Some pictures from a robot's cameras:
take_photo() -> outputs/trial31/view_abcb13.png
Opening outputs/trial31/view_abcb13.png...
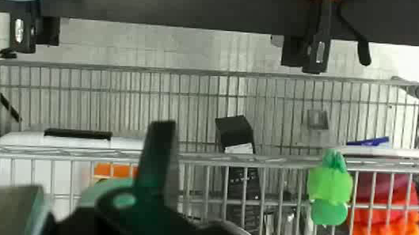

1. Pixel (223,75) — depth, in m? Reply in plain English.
About 1.2 metres from the camera.
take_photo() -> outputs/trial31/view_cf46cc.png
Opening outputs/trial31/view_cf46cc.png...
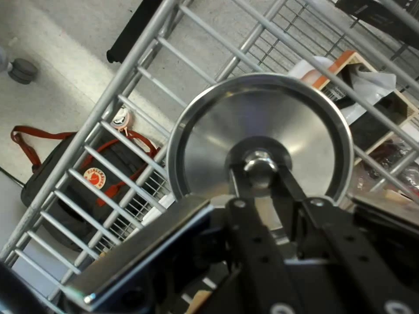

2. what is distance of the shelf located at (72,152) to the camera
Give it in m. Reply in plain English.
Maybe 0.2 metres.
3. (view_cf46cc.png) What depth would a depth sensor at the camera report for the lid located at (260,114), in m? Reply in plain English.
About 0.2 metres from the camera.
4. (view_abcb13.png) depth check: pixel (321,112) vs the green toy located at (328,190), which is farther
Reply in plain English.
I'd go with pixel (321,112).
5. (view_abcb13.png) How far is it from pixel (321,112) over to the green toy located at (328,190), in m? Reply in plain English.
It comes to 0.7 metres.
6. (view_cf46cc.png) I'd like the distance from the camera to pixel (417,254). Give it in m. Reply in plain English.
That's 0.1 metres.
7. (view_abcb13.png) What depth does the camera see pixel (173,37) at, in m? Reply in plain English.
The depth is 1.3 metres.
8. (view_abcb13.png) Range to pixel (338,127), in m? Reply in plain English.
That's 1.3 metres.
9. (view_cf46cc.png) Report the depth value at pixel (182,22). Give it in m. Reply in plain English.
0.8 metres.
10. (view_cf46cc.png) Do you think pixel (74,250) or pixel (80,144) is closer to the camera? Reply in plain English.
Pretty sure it's pixel (80,144).
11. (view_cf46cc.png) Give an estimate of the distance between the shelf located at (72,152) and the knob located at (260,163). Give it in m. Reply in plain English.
Roughly 0.1 metres.
